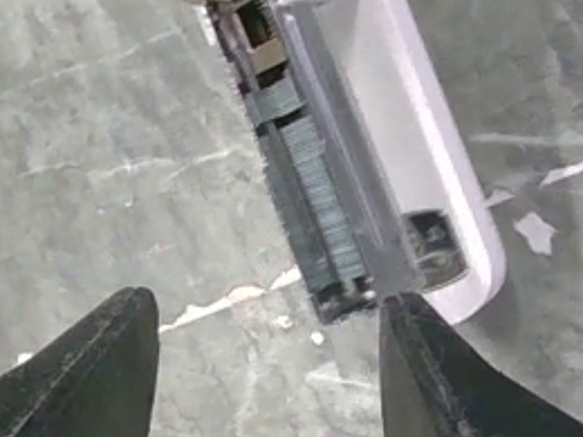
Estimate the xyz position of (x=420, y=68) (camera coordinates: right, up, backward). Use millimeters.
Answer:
(23, 26, -170)

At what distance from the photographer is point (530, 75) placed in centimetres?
19.0

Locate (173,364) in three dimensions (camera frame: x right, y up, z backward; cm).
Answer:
(-2.8, -3.5, -23.5)

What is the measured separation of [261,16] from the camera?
0.165m

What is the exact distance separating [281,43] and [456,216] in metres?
0.043

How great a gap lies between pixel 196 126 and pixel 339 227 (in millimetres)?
76

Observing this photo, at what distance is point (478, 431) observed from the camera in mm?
87

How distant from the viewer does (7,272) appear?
26.4 cm

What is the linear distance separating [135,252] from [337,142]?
0.307ft

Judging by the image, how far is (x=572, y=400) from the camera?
186 mm

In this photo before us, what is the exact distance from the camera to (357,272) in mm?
167

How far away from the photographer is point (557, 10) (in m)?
0.187

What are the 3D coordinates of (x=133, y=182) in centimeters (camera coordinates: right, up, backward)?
(-3.9, 0.9, -24.2)

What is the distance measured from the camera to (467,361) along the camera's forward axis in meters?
0.108

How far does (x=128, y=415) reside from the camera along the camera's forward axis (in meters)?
0.128

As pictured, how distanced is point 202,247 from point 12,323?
0.066 metres
